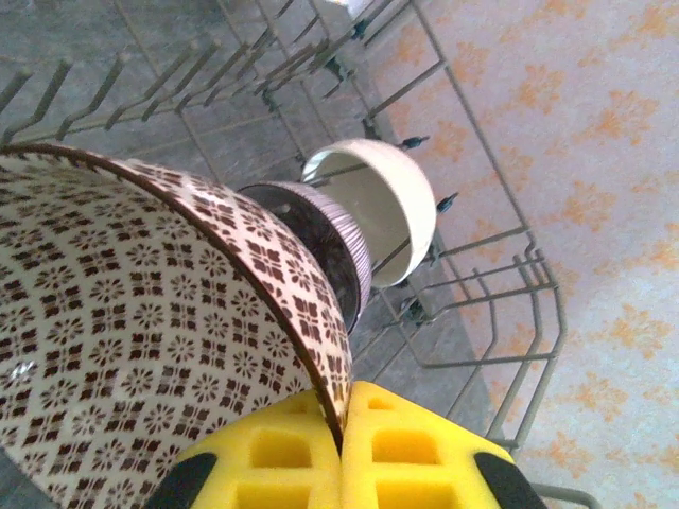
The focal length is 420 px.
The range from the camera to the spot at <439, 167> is 566 mm.
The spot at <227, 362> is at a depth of 148 mm.
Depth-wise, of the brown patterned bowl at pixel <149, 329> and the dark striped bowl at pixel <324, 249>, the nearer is the brown patterned bowl.
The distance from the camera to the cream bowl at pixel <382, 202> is 302 mm.
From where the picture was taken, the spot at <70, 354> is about 139 mm away.
